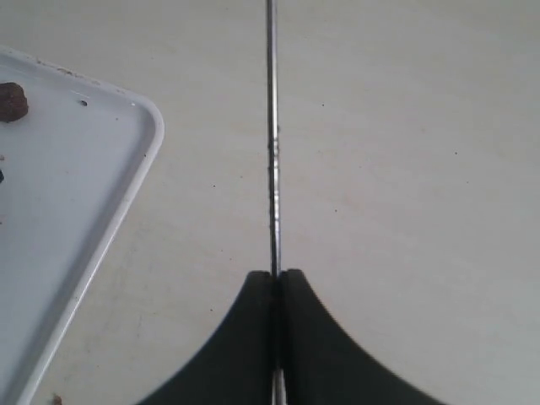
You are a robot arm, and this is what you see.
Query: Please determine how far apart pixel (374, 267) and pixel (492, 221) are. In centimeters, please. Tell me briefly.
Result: About 9.3 cm, straight-line.
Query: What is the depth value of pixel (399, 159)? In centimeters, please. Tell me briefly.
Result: Looks like 31.1 cm.
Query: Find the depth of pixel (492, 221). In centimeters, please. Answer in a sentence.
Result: I'd say 29.7 cm.
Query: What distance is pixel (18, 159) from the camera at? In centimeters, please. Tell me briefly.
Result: Roughly 29.8 cm from the viewpoint.
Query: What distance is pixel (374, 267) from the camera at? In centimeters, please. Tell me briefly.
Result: Depth: 28.4 cm.
